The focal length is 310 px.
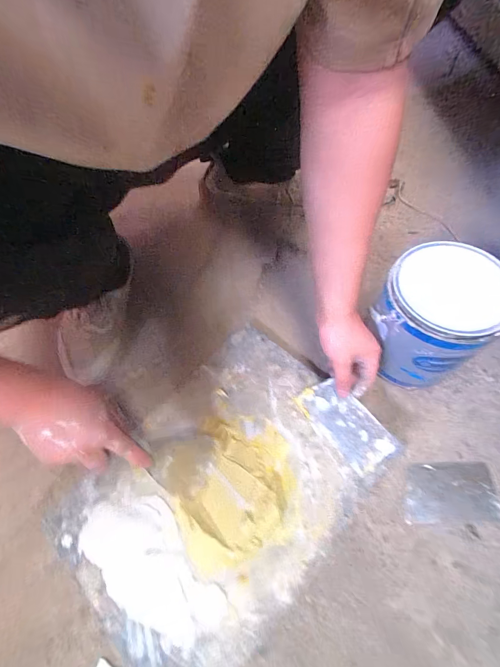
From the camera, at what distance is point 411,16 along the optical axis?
0.778ft

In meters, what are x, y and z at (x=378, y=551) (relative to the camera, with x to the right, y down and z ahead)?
(0.171, 0.291, 0.404)

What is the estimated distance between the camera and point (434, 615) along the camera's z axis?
370 mm

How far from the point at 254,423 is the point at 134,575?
0.824 ft

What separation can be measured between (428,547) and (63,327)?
0.629 metres

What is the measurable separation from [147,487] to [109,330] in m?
0.252

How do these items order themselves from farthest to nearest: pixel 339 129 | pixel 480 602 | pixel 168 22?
1. pixel 480 602
2. pixel 339 129
3. pixel 168 22

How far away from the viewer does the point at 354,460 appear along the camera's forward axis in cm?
44.4

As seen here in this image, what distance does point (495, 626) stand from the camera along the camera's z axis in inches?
14.24

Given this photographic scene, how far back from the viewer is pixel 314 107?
297mm

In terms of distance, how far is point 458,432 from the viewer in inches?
18.43

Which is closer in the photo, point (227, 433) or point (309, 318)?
point (227, 433)

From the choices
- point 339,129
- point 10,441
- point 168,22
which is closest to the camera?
point 168,22

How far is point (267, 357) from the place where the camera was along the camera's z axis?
533 mm

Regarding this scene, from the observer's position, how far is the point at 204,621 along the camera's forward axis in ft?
1.235

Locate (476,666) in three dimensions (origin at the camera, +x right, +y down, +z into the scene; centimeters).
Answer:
(26.6, 39.1, 34.8)

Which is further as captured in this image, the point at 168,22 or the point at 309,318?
the point at 309,318

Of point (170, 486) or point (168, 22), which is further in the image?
point (170, 486)

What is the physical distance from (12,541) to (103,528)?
13.2 cm

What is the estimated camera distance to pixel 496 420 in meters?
0.466

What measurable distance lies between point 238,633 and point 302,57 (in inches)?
24.24

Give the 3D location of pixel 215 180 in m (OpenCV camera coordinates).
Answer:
(-0.065, -0.297, 0.625)

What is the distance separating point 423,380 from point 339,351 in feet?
0.504
